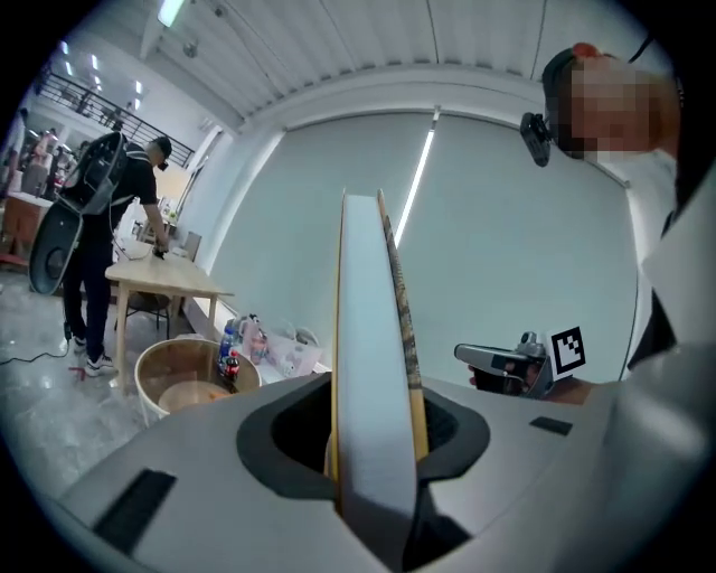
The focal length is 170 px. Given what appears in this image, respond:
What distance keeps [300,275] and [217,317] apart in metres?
0.881

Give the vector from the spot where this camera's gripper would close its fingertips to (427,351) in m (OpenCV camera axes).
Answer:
(0.317, 0.259, 0.643)

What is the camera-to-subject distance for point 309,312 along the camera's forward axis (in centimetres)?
105.6

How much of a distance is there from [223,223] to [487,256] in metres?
2.239

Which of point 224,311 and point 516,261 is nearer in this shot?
point 516,261

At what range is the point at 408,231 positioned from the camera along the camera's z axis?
87.3cm

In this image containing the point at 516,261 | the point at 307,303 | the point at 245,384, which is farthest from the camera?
the point at 307,303

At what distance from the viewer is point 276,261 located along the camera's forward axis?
1.196 m

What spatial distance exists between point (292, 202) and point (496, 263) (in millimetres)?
1449

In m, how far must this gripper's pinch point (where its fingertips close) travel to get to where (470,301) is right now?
0.796

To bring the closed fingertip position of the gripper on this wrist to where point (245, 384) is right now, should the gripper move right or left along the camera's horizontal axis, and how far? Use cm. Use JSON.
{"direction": "left", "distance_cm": 63.2}

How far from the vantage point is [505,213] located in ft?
2.282

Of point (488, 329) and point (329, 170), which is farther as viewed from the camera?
point (329, 170)

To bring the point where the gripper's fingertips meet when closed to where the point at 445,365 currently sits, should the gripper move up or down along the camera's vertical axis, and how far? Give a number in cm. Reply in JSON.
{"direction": "down", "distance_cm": 32.0}

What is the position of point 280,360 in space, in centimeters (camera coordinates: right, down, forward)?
(-49.1, 45.3, 93.4)

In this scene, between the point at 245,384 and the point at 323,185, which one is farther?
the point at 323,185

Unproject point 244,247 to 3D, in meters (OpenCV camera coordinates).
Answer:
(-1.072, -0.364, 1.367)

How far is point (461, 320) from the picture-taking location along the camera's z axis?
72.1 centimetres

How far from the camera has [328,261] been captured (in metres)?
1.047

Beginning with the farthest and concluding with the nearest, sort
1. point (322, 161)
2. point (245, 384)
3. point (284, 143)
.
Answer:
point (284, 143) > point (322, 161) > point (245, 384)

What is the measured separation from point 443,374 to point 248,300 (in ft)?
4.786

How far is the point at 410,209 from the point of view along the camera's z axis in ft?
2.917

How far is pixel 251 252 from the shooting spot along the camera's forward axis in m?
1.321

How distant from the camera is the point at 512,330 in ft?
2.045

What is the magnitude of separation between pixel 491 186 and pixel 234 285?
6.786ft

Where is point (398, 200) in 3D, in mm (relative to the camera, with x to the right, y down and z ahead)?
(230, -517, 934)

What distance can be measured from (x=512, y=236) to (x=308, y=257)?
3.970 ft
